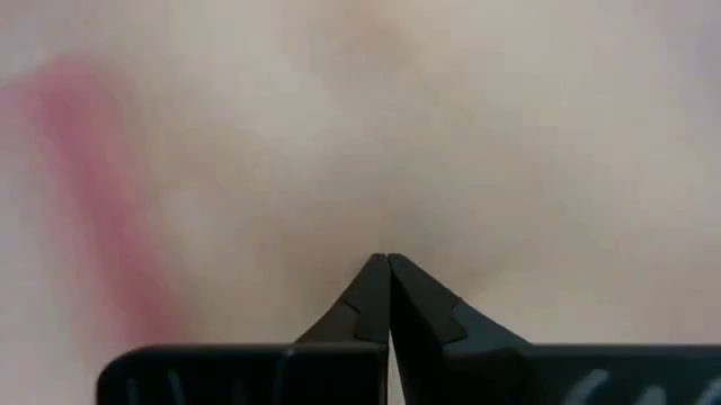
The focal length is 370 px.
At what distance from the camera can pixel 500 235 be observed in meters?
0.103

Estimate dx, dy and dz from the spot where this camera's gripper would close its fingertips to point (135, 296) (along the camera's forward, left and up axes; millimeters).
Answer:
(1, 78, -9)

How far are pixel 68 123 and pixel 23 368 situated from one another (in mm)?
78

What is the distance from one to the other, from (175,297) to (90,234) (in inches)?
1.26

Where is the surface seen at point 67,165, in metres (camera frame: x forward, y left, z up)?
(0.108, 0.087, 0.012)

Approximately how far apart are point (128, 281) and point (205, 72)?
67 mm

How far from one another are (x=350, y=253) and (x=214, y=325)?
0.153 feet

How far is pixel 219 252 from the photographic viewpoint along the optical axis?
10.8 cm

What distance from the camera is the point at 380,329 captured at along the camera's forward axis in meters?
0.063

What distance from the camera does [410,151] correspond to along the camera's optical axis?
103 mm

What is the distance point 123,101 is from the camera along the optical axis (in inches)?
4.18

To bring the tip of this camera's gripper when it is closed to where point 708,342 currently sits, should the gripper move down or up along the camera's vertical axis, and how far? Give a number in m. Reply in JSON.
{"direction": "down", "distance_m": 0.020}

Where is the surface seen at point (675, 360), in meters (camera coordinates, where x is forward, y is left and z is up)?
(0.036, -0.031, -0.015)

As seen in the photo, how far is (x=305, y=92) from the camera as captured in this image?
10.3 centimetres

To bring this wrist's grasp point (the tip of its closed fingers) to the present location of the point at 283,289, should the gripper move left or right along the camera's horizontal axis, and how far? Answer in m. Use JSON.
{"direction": "left", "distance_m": 0.032}

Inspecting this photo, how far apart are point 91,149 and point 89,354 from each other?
0.208 feet

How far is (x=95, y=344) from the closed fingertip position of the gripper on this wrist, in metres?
0.095

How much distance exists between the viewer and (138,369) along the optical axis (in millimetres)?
35

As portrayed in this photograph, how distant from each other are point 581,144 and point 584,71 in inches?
0.78

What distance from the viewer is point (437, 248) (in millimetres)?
104

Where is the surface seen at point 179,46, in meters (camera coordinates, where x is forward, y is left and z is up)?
(0.104, 0.051, 0.045)

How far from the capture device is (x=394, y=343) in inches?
3.63
